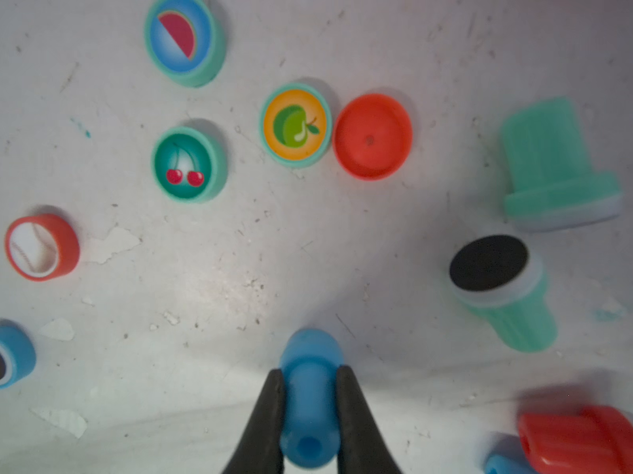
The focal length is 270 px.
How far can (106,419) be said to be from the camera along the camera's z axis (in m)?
0.128

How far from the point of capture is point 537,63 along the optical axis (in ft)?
0.293

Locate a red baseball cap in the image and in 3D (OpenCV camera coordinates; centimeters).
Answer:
(42, 245), at (-11.2, 0.3, 10.5)

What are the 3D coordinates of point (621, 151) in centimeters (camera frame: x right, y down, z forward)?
(10.4, -2.7, 9.3)

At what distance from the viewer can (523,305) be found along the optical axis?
0.081m

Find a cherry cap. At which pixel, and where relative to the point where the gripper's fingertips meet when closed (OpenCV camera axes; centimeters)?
(189, 164), offset (-4.4, -7.3, -0.1)

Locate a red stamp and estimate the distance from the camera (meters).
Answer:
(586,438), 0.098 meters

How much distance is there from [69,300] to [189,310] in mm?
57

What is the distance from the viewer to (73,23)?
0.095 meters

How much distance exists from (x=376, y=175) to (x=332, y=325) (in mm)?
59

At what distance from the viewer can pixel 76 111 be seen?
0.101 m

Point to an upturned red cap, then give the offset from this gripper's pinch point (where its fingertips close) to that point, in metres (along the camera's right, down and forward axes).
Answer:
(372, 136), offset (0.022, -0.082, -0.001)

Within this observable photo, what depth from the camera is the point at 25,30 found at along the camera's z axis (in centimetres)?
9.7

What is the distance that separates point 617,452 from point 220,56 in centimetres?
18.5

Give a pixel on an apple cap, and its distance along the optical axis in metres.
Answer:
(296, 125), 0.090 metres

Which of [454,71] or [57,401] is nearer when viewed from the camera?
[454,71]

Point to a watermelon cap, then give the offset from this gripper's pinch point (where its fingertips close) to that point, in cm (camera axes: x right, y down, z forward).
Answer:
(184, 40), offset (-4.3, -11.1, -0.9)

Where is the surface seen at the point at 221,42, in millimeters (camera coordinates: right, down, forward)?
(-33, -64, 91)

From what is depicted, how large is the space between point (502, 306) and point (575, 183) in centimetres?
3.7

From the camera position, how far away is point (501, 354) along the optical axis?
4.31 inches

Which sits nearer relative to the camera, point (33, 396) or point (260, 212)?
point (260, 212)

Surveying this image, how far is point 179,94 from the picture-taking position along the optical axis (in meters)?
0.098

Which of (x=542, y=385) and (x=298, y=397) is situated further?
(x=542, y=385)
